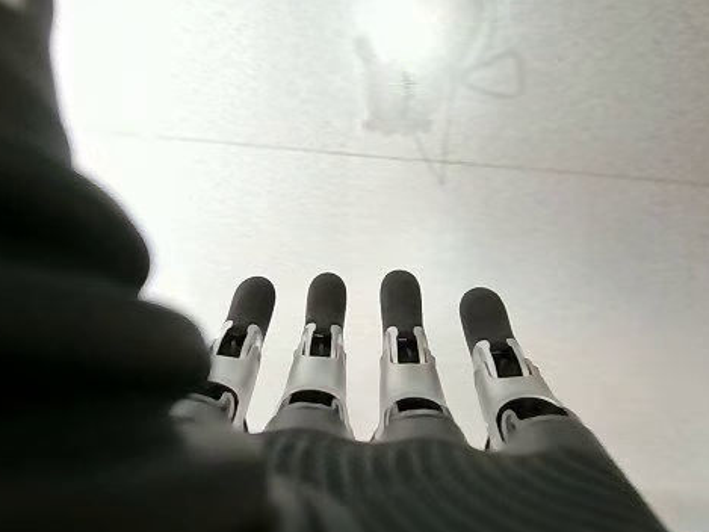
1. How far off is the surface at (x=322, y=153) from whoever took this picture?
62.5 centimeters
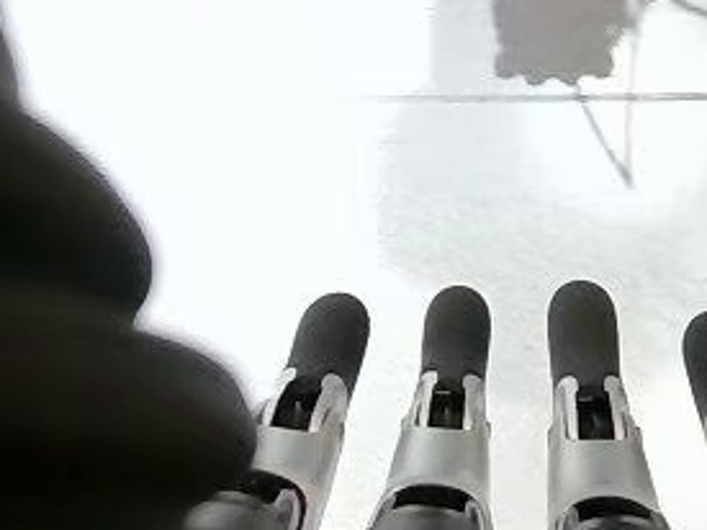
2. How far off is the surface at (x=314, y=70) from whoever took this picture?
56.9 centimeters
